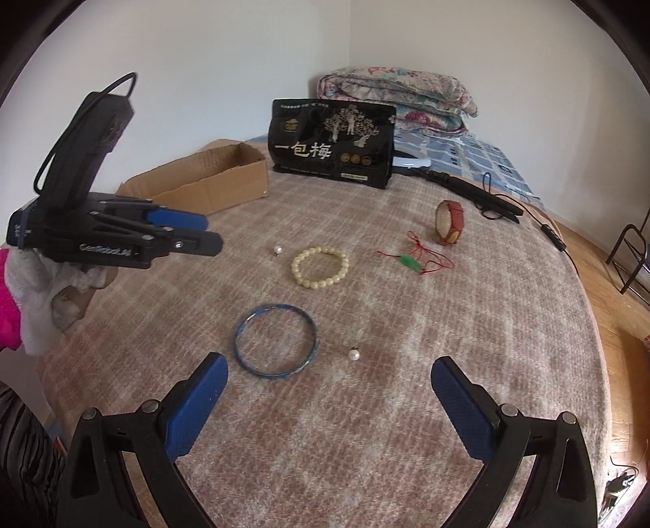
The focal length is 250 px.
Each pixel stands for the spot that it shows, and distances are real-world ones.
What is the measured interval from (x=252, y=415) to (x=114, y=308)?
0.708 feet

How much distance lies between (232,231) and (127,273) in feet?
0.532

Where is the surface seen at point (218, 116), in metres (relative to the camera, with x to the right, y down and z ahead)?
(-0.352, -0.539, 0.624)

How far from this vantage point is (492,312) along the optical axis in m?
0.217

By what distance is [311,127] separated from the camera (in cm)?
39.3

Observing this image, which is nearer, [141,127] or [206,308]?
[206,308]

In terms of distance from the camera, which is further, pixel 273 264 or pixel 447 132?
pixel 447 132

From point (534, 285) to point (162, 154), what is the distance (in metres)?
0.849

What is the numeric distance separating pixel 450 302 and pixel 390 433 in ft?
0.466

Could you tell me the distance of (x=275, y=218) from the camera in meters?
0.330

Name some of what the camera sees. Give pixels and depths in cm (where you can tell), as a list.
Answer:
- folded quilt [396, 96]: 87.3 cm
- blue bangle [275, 340]

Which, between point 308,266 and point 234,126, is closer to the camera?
point 308,266

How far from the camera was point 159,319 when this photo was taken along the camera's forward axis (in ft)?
0.682

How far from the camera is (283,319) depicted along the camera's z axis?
21.5 cm

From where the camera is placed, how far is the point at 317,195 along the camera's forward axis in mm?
380

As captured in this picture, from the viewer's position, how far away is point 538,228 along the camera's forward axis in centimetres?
36.0

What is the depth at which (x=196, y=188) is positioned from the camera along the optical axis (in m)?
0.298

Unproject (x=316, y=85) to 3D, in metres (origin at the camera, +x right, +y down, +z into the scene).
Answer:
(-0.057, -1.021, 1.004)
